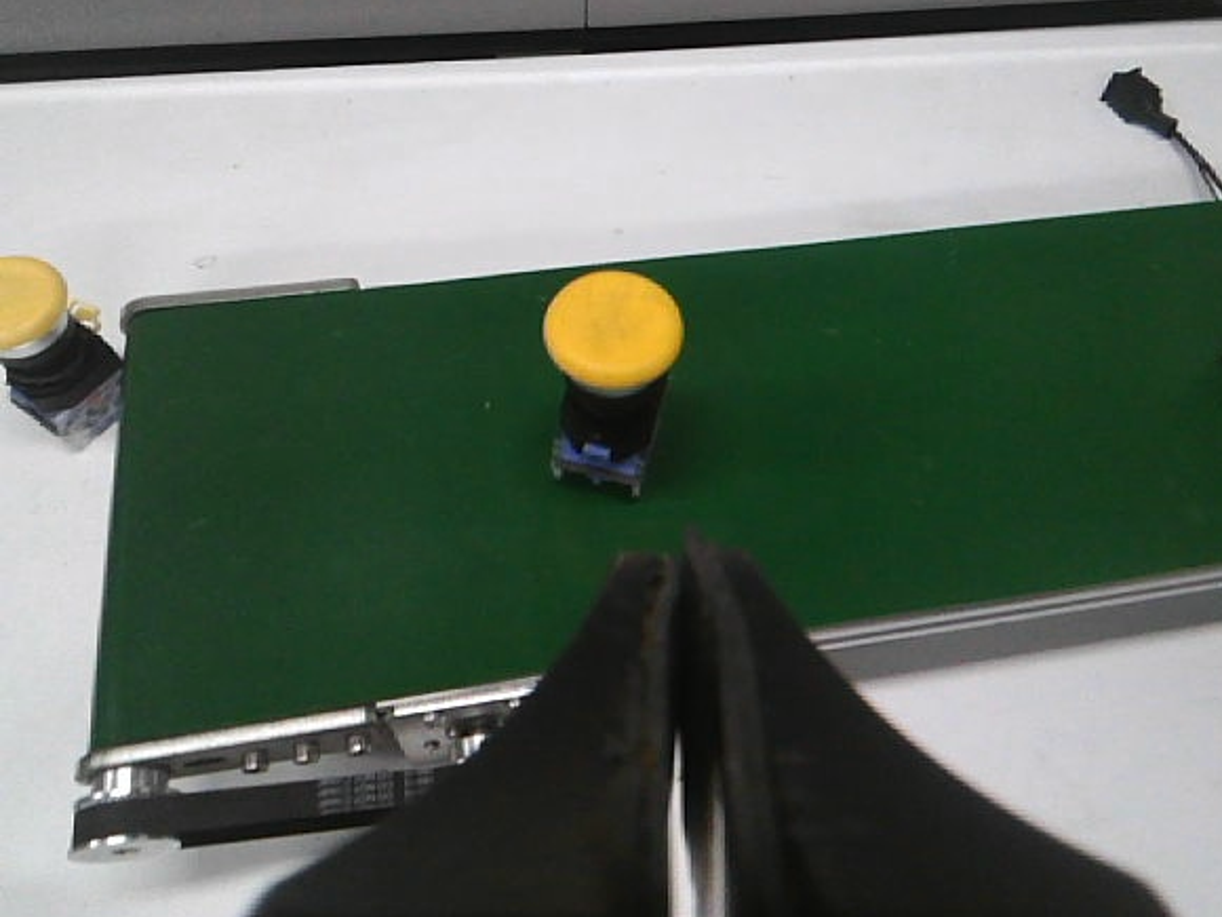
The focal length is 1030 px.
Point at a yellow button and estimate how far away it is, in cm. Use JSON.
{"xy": [612, 325], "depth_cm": 27.7}
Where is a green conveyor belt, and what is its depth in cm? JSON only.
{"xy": [949, 418], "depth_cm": 35.9}
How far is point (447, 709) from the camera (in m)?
0.299
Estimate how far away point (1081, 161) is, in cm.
52.2
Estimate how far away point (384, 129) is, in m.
0.495
